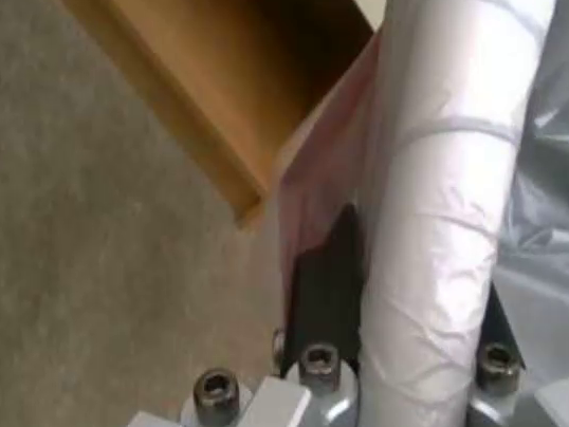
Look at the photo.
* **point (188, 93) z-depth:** 58.5 centimetres
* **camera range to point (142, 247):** 55.9 centimetres
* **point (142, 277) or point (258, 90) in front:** Point (142, 277)
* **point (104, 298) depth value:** 52.2 centimetres
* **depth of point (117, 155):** 56.9 centimetres
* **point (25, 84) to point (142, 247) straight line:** 16.2 centimetres
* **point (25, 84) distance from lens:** 52.9 centimetres
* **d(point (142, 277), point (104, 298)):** 4.3 centimetres
